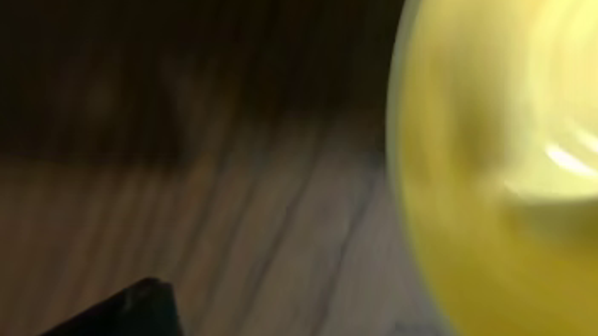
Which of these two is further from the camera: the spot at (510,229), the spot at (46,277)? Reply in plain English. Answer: The spot at (46,277) is further away.
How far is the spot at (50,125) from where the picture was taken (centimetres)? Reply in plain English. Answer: I'd say 12.5 centimeters.
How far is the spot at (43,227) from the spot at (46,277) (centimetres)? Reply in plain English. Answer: Somewhere around 1.3 centimeters.
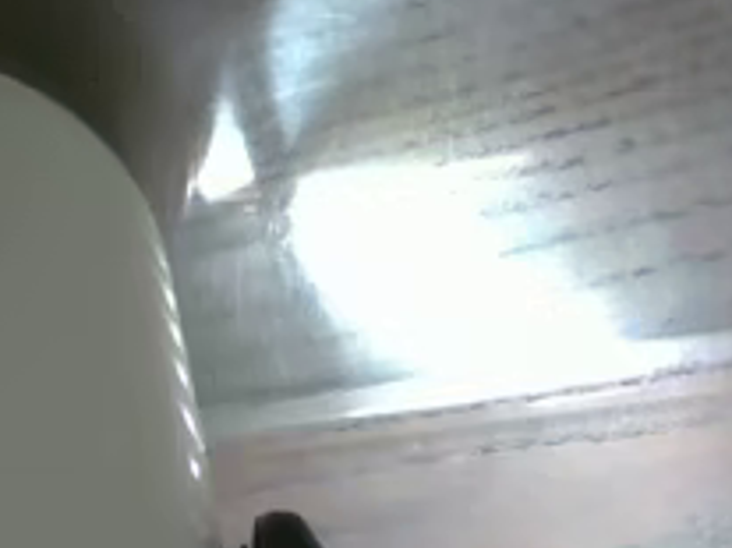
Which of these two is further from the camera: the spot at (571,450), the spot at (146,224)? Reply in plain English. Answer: The spot at (571,450) is further away.
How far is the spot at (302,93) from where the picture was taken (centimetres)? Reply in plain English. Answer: I'd say 13.7 centimeters.
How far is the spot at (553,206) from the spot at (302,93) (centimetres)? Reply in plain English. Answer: Somewhere around 3.5 centimeters.
